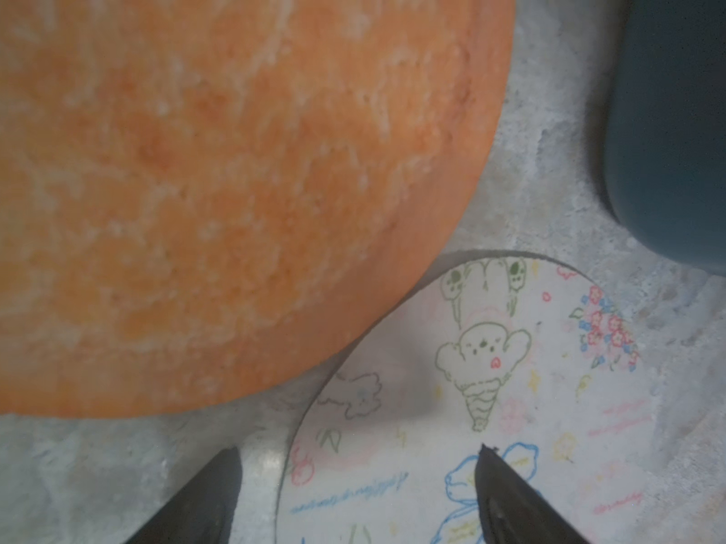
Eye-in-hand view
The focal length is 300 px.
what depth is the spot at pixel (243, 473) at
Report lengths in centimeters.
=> 9.4
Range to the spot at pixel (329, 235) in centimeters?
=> 8.7
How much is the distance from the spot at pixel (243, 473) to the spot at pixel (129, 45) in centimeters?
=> 11.1
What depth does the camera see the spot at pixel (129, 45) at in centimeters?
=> 7.0
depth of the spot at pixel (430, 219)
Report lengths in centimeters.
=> 9.4
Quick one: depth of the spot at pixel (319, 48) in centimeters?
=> 8.0
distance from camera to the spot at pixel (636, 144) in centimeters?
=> 9.7
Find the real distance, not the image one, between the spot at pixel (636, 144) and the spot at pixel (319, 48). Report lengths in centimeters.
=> 10.0
